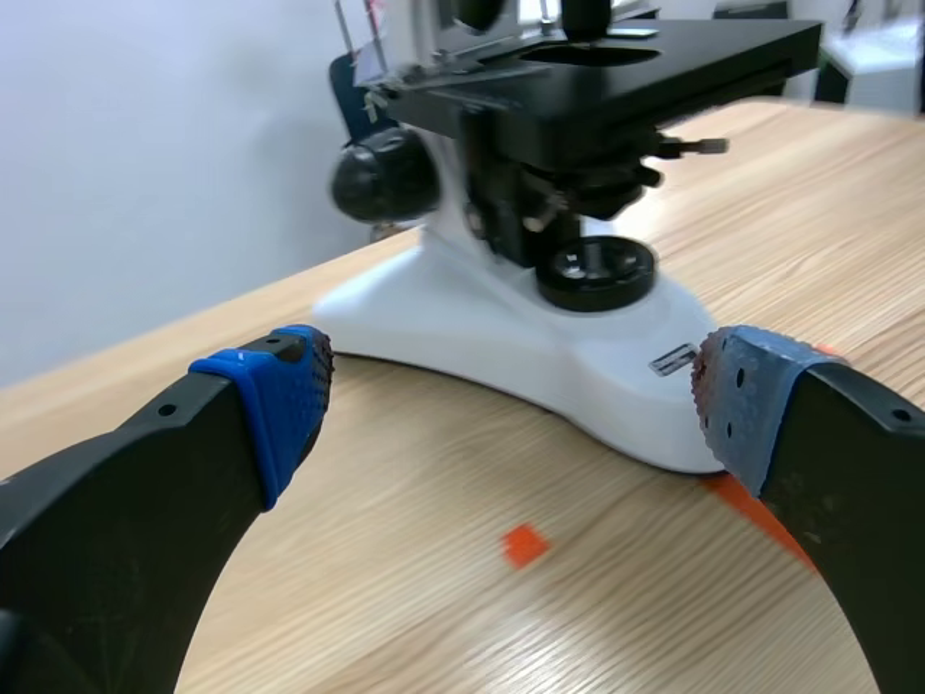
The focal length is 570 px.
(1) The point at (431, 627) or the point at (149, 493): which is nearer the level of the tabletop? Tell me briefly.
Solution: The point at (431, 627) is lower.
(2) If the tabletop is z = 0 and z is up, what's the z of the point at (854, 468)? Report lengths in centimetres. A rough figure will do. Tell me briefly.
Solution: It's 16cm up.
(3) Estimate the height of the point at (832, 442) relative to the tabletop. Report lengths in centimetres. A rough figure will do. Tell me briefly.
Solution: Its height is 16cm.
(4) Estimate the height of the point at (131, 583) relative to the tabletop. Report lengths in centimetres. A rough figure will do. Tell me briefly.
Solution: It's 18cm up.
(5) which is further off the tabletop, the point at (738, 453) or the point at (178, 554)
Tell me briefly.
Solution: It's the point at (178, 554).
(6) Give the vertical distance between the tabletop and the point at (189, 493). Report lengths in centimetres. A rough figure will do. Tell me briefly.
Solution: Its height is 18cm.
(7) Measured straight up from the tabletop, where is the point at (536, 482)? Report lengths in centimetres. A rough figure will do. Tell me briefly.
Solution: It's 0cm up.
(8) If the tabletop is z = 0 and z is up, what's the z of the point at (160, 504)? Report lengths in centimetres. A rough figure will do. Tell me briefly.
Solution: It's 18cm up.
